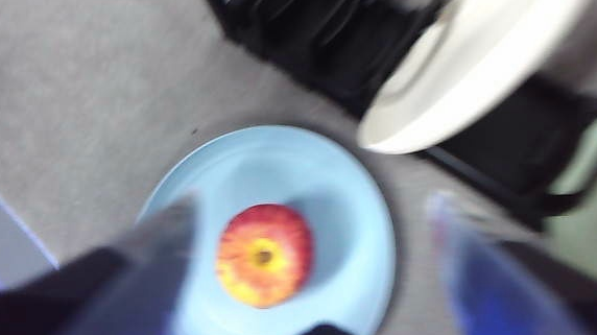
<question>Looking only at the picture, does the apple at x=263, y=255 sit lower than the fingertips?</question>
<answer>Yes</answer>
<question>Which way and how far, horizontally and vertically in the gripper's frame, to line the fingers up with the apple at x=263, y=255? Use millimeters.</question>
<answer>36mm to the left / 128mm down</answer>
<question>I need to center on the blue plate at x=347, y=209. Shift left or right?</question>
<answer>Right</answer>
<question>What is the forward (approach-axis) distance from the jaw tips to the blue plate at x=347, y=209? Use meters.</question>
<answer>0.208m</answer>
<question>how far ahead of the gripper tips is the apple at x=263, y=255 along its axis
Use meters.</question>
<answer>0.140m</answer>
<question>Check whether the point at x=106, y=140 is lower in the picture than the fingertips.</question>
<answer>No</answer>
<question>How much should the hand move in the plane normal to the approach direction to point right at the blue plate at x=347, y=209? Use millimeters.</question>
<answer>24mm to the right / 136mm down</answer>
